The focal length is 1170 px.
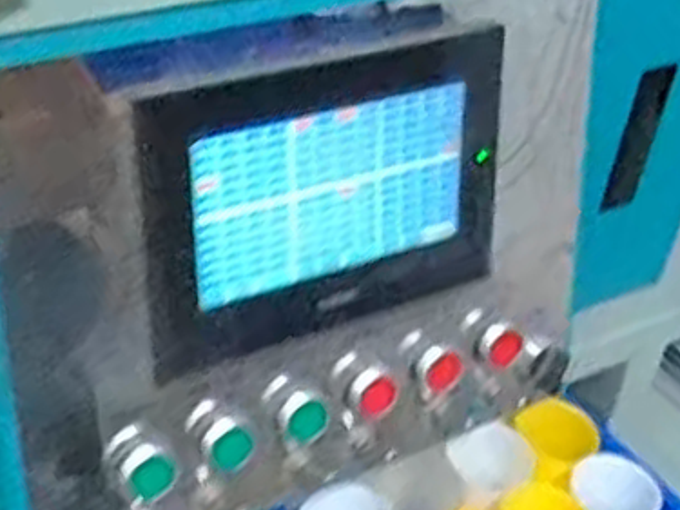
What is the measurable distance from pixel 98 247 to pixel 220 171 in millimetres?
66

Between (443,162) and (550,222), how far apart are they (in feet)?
0.366

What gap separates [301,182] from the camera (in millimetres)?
567

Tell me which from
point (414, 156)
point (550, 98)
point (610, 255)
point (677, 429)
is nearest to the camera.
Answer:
point (414, 156)

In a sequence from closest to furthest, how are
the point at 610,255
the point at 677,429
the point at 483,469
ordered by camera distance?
the point at 483,469
the point at 610,255
the point at 677,429

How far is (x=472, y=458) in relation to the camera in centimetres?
86.2

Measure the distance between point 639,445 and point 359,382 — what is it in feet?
1.881

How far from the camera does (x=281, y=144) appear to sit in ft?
1.808

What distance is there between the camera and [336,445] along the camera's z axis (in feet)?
2.180

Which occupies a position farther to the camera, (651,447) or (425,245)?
(651,447)

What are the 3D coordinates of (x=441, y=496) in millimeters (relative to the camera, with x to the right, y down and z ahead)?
(70, 167, 813)

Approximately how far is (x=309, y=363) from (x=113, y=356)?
0.394ft

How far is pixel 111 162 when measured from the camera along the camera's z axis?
1.690ft

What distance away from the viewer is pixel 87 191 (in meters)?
0.517

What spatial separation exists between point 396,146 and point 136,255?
0.479ft

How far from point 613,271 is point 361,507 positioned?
329mm

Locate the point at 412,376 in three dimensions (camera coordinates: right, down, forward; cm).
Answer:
(4.1, 6.9, 66.1)

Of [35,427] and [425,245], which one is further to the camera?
[425,245]

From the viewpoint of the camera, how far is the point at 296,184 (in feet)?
1.852

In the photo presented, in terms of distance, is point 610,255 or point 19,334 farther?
point 610,255

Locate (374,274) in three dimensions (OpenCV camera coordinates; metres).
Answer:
(0.019, 0.011, 0.633)

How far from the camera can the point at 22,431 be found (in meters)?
0.543

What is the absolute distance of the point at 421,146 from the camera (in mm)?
602
